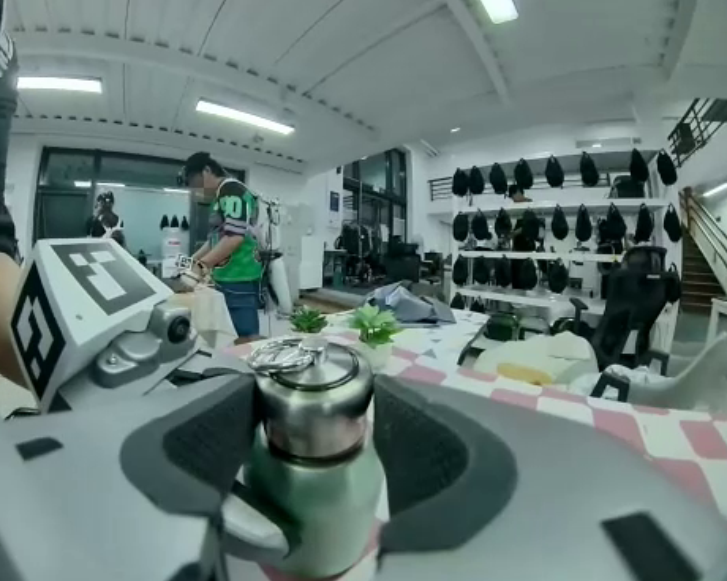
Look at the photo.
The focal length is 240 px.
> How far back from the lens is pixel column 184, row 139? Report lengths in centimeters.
259.3 cm
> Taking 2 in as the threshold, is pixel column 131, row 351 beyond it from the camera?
yes
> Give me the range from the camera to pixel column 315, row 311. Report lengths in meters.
0.423 m
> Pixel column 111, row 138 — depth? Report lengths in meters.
1.844 m
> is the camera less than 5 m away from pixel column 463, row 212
yes
